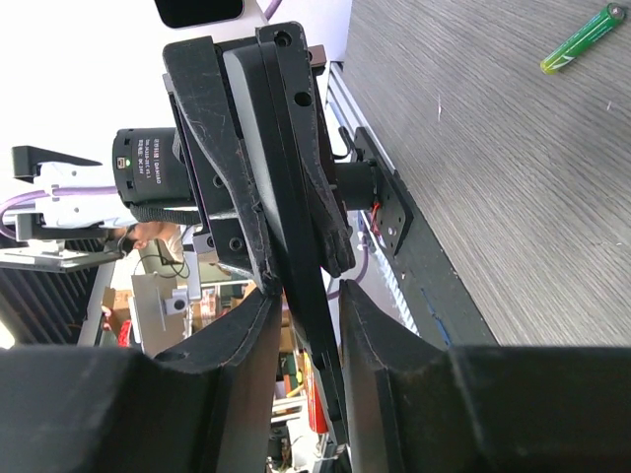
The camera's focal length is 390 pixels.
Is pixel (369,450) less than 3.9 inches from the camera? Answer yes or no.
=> yes
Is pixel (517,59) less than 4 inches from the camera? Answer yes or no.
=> no
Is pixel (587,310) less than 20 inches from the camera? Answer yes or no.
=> yes
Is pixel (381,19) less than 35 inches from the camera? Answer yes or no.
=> yes
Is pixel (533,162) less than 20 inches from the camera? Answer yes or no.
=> yes
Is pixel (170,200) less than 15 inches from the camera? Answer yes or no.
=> yes
